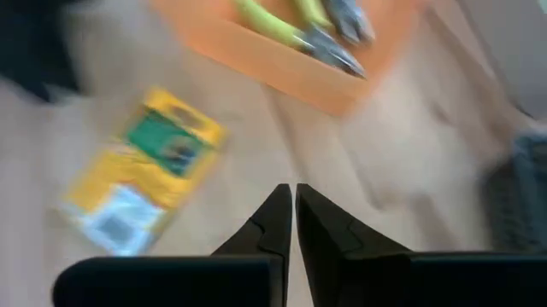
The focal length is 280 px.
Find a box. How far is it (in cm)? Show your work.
Location: (152, 163)
Edges: (92, 241), (194, 109)
Apparent size = sqrt((194 - 92)^2 + (241 - 109)^2) = 167 px
Actual size: about 12.1 cm
Depth = focal length * actual size / apparent size = 280 * 12.1 / 167 = 20.3 cm
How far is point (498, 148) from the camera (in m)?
0.214
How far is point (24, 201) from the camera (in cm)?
20.7
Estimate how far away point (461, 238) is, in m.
0.195
